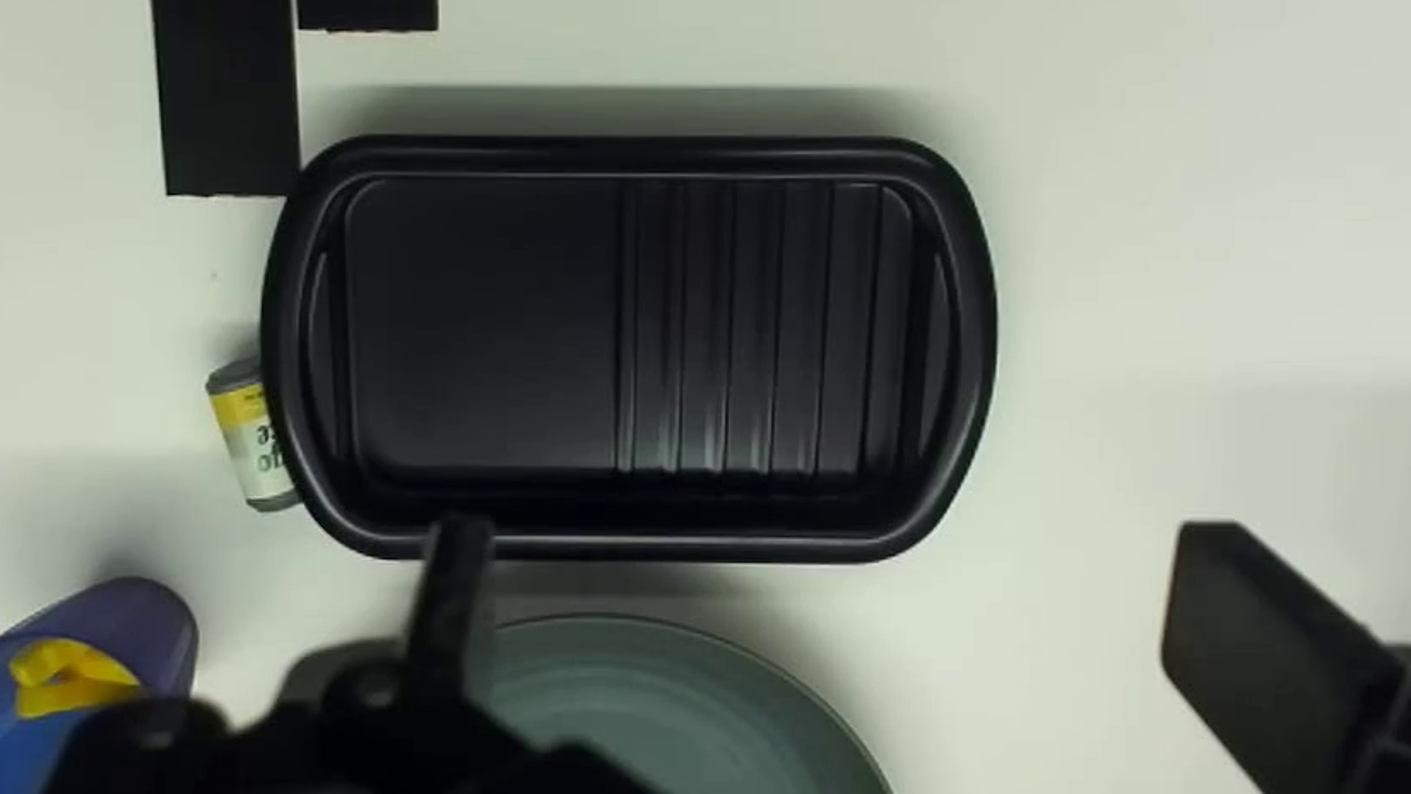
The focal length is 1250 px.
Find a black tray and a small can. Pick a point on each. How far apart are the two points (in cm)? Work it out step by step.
Black tray: pixel (626, 343), depth ≈ 46.6 cm
Small can: pixel (231, 385), depth ≈ 45.0 cm
Offset in the image plane ≈ 14.3 cm
Depth offset = 46.6 − 45.0 = 1.6 cm
Total distance = √(offset in the image plane² + depth offset²) = √(14.3² + 1.6²) = 14.4 cm
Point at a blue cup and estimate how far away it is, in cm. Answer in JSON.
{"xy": [11, 716], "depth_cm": 44.4}
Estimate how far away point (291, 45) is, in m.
0.44
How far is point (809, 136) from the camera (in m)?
0.45
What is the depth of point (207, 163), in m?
0.46
